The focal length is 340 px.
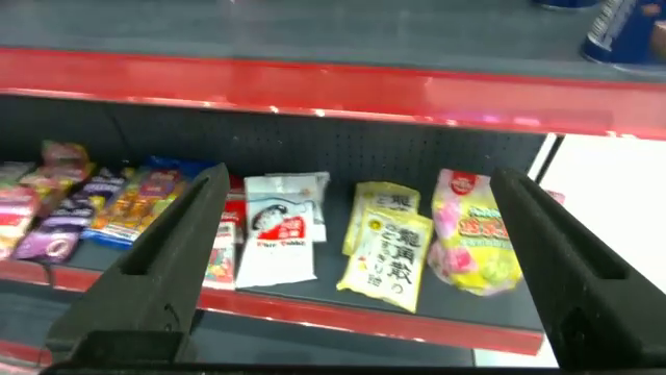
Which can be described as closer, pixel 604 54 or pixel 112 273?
pixel 112 273

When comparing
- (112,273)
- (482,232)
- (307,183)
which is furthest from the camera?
(307,183)

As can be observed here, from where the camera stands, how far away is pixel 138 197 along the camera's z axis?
0.718 metres

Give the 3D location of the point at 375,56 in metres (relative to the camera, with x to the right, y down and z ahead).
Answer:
(0.033, -0.106, 0.275)

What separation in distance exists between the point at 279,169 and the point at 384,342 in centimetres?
54.1

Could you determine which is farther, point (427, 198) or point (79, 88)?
point (427, 198)

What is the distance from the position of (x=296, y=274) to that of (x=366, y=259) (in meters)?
0.127

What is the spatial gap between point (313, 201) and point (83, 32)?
17.59 inches

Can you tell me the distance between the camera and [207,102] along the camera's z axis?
0.291 m

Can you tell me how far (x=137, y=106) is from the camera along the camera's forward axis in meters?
0.729

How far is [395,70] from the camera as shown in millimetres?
265

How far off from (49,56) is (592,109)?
445 mm

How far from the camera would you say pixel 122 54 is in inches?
11.32

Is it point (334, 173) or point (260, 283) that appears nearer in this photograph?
point (260, 283)

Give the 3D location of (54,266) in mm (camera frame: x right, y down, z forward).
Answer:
(-523, 145, 641)

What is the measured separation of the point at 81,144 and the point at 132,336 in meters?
0.985

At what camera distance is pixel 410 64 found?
266 mm

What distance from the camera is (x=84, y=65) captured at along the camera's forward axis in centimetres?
29.4

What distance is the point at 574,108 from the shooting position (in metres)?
0.257

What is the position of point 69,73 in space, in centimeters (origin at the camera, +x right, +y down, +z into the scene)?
(-23.2, -10.1, 29.9)

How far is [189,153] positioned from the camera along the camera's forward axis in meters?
0.803

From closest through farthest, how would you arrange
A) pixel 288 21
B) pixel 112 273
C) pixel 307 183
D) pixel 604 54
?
pixel 112 273 < pixel 604 54 < pixel 288 21 < pixel 307 183

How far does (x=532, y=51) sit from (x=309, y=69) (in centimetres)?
18.6
